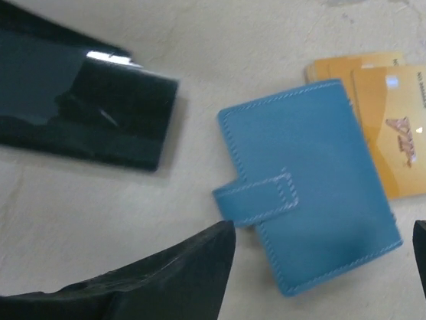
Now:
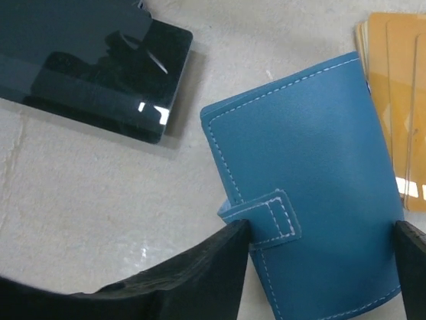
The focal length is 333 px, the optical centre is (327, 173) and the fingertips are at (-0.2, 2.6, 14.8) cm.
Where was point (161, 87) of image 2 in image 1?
[154, 124]
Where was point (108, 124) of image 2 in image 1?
[105, 159]
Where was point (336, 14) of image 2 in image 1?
[289, 60]
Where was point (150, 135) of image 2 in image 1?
[146, 164]
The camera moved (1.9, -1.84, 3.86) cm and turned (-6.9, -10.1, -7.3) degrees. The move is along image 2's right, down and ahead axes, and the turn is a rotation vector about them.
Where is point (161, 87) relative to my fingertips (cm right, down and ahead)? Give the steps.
Same point in image 1: (154, 124)
Lens distortion: small
With the camera's turn undone = (154, 124) rotated by (6.9, 10.1, 7.3) degrees = (229, 70)
Parallax in x = 229 − 161 = 68 px
Pixels from centre = 229 − 327 = -98 px
Depth = (focal length × move right − pixels from centre × move ahead) / parallax = (333 × 1.9 − (-98) × 3.86) / 68 = (632.7 − (-378.28)) / 68 = 1010.98 / 68 = 14.9 cm
Right of the camera = (x − centre x) × depth / focal length = (161 − 327) × 14.9 / 333 = -7.4 cm
Down from the camera = (y − centre y) × depth / focal length = (87 − 173) × 14.9 / 333 = -3.8 cm
From the fingertips = (right, down, depth) − fingertips = (-7.4, -3.8, 14.9) − (-0.2, 2.6, 14.8) = (-7.2, -6.4, 0.1) cm
Is that point where the fingertips would close? no
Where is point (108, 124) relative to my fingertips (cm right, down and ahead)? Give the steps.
Same point in image 1: (105, 159)
Lens distortion: small
With the camera's turn undone = (105, 159) rotated by (6.9, 10.1, 7.3) degrees = (184, 99)
Parallax in x = 184 − 108 = 76 px
Pixels from centre = 184 − 327 = -143 px
Depth = (focal length × move right − pixels from centre × move ahead) / parallax = (333 × 1.9 − (-143) × 3.86) / 76 = (632.7 − (-551.98)) / 76 = 1184.68 / 76 = 15.6 cm
Right of the camera = (x − centre x) × depth / focal length = (108 − 327) × 15.6 / 333 = -10.3 cm
Down from the camera = (y − centre y) × depth / focal length = (124 − 173) × 15.6 / 333 = -2.3 cm
From the fingertips = (right, down, depth) − fingertips = (-10.3, -2.3, 15.6) − (-0.2, 2.6, 14.8) = (-10.1, -4.9, 0.8) cm
Is that point where the fingertips would close? no
